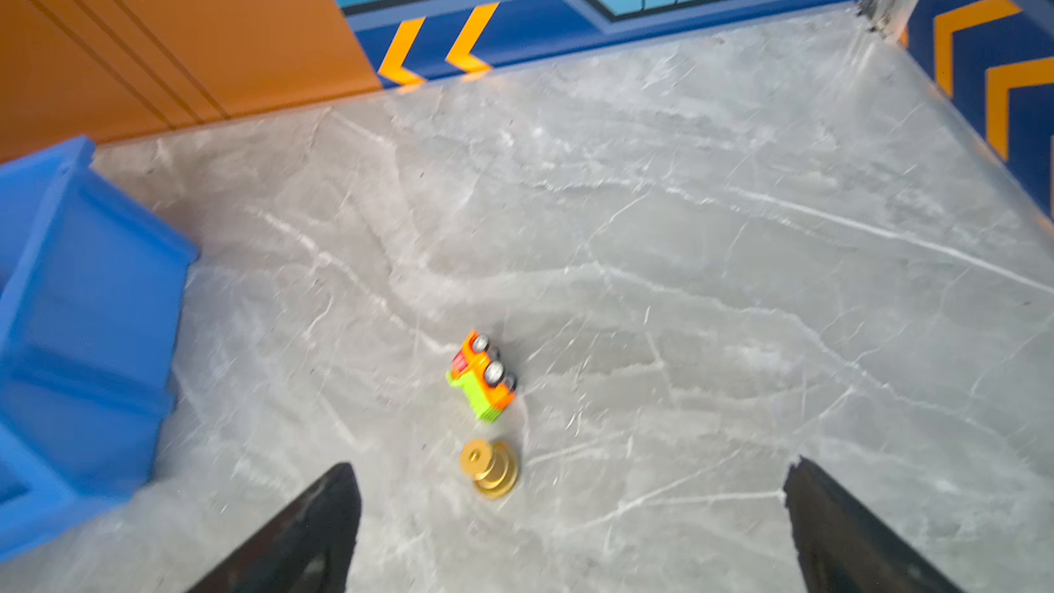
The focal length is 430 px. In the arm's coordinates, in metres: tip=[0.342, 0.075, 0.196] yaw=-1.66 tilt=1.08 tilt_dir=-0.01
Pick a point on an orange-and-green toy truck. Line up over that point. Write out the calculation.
Orange-and-green toy truck: pixel (478, 373)
Going straight down, the gripper lands at: (619, 527)
Offset right in the image ≈ -0.083 m
Offset up in the image ≈ 0.080 m
Image right, in the arm's axes = (cos(yaw), sin(yaw)) = (cos(-1.66), sin(-1.66)) = (-0.089, -0.996)
Image up, in the arm's axes = (-sin(yaw), cos(yaw)) = (0.996, -0.089)
Move = offset right × image right + offset up × image up = -0.083 × (-0.089, -0.996) + 0.080 × (0.996, -0.089) = (0.087, 0.076) m
Target = tip + move = (0.342, 0.075) + (0.087, 0.076) = (0.429, 0.151) m
Length of the move = √(0.087² + 0.076²) = 0.116 m
Already lined up (within 0.02 m)? 0.116 ≥ 0.02, so no
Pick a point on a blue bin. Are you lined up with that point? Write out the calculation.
Blue bin: pixel (81, 267)
Going straight down, the gripper lands at: (619, 527)
Offset right in the image ≈ -0.352 m
Offset up in the image ≈ 0.143 m
Image right, in the arm's axes = (cos(yaw), sin(yaw)) = (cos(-1.66), sin(-1.66)) = (-0.089, -0.996)
Image up, in the arm's axes = (-sin(yaw), cos(yaw)) = (0.996, -0.089)
Move = offset right × image right + offset up × image up = -0.352 × (-0.089, -0.996) + 0.143 × (0.996, -0.089) = (0.174, 0.338) m
Target = tip + move = (0.342, 0.075) + (0.174, 0.338) = (0.516, 0.413) m
Length of the move = √(0.174² + 0.338²) = 0.380 m
Lined up (within 0.02 m)? 0.380 ≥ 0.02, so no
